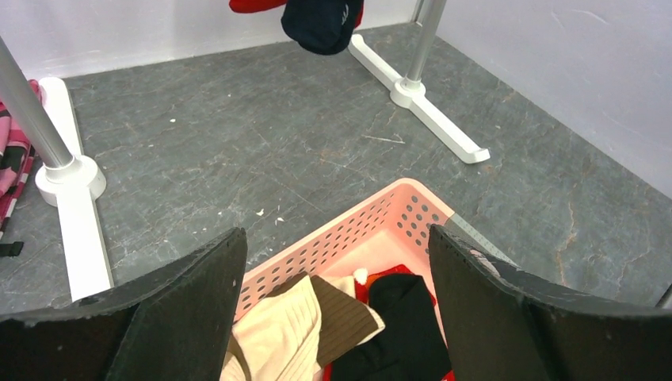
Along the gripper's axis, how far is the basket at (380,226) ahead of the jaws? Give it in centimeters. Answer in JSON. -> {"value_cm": 14.6}
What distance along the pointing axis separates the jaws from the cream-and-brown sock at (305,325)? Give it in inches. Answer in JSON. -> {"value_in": 0.9}
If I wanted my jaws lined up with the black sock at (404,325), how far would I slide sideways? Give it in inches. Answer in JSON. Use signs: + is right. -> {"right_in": 2.4}
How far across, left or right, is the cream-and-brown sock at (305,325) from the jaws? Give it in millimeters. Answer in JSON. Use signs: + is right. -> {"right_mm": -30}
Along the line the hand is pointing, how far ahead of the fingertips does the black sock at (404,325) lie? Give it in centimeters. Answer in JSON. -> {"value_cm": 2.7}
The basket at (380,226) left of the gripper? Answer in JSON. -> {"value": false}
